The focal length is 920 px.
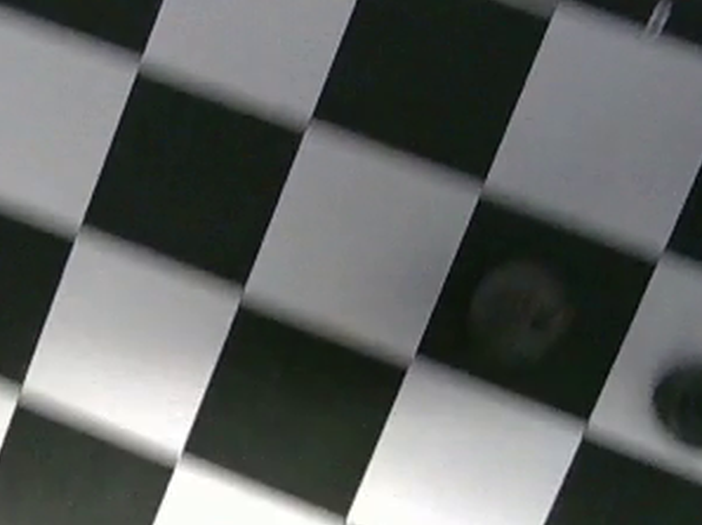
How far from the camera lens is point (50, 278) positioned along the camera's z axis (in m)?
0.161

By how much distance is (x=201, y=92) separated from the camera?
16.2 centimetres

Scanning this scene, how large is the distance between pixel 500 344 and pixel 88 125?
82 mm

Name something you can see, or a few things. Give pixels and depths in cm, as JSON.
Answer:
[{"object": "board", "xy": [41, 137], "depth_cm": 16.1}]

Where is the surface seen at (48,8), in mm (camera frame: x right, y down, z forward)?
(-54, -45, 162)

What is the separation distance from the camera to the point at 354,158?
0.163 m

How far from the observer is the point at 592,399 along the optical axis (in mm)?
163

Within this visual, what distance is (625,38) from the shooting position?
164 mm

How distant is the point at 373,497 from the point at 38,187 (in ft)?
0.267

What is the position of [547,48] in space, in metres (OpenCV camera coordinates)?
(0.032, -0.035, 0.164)

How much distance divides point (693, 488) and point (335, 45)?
9.7cm

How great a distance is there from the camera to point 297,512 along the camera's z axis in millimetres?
161

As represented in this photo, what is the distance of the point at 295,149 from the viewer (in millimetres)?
162

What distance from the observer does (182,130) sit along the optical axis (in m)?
0.162
